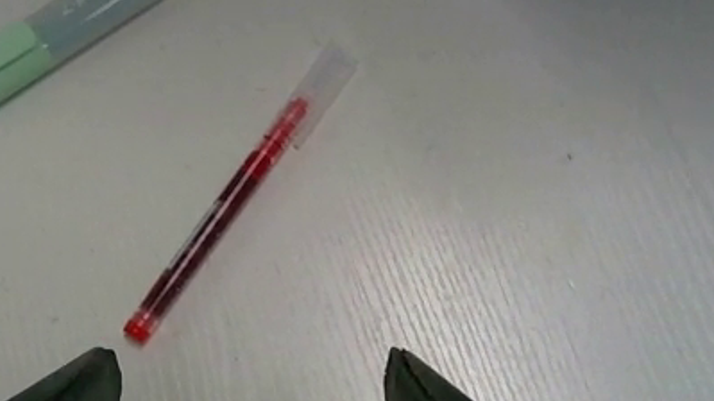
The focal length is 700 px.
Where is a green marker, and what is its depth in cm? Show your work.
Position in the image: (27, 47)
Edge pixels: (51, 2), (81, 49)
Size in pixels = sqrt((81 - 51)^2 + (49 - 2)^2) = 56 px
Physical size: about 2.3 cm
Distance from the camera = focal length * physical size / size in pixels = 700 * 2.3 / 56 = 28.7 cm
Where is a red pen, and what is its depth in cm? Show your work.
Position in the image: (335, 65)
Edge pixels: (136, 341), (345, 52)
Size in pixels = sqrt((345 - 136)^2 + (341 - 52)^2) = 357 px
Physical size: about 14.4 cm
Distance from the camera = focal length * physical size / size in pixels = 700 * 14.4 / 357 = 28.2 cm
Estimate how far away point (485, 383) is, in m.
0.249
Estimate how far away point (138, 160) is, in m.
0.282
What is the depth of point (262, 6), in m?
0.296
